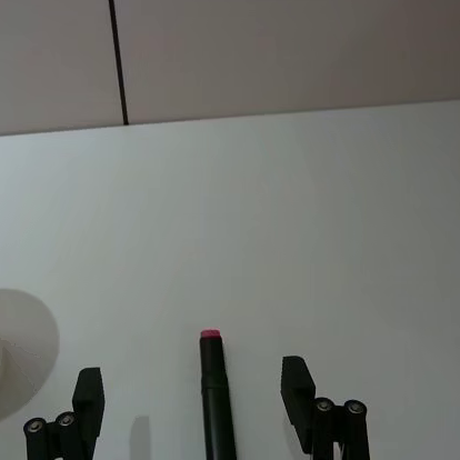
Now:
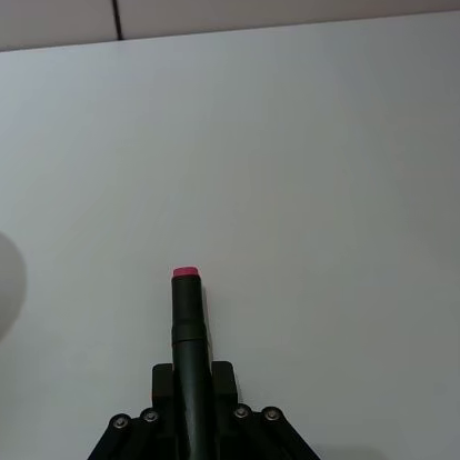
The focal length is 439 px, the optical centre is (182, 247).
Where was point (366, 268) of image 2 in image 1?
[329, 324]
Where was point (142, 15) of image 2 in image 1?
[145, 105]
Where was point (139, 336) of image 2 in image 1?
[152, 382]
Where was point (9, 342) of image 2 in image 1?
[49, 389]
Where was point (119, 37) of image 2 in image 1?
[125, 122]
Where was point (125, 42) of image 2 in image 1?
[129, 127]
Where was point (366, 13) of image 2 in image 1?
[329, 103]
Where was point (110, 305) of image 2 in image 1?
[128, 357]
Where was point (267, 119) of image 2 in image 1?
[249, 196]
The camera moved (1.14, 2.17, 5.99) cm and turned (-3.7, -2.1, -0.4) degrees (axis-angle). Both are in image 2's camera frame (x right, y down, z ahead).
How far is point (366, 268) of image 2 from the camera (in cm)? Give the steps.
In image 1: (329, 324)
Lens distortion: small
With the camera's turn undone = (329, 324) rotated by (3.7, 2.1, 0.4) degrees = (345, 297)
Parallax in y = 297 − 268 = 29 px
Pixels from centre = 297 − 247 = 50 px
Depth = (focal length × move down − pixels from centre × move ahead) / parallax = (439 × 2.17 − 50 × 5.99) / 29 = (952.63 − 299.5) / 29 = 653.13 / 29 = 22.5 cm
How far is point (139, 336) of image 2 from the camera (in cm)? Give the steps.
In image 1: (152, 382)
Lens distortion: small
With the camera's turn undone = (152, 382) rotated by (3.7, 2.1, 0.4) degrees = (168, 351)
Parallax in x = 168 − 139 = 29 px
Pixels from centre = 168 − 182 = -14 px
Depth = (focal length × move right − pixels from centre × move ahead) / parallax = (439 × 1.14 − (-14) × 5.99) / 29 = (500.46 − (-83.86)) / 29 = 584.32 / 29 = 20.1 cm
